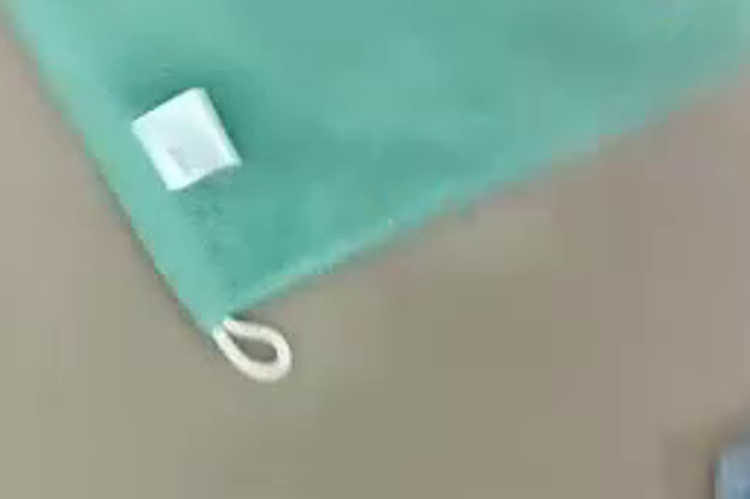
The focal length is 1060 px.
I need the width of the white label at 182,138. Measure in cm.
3.0 cm or so.

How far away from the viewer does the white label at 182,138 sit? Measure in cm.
Close to 39.1 cm.

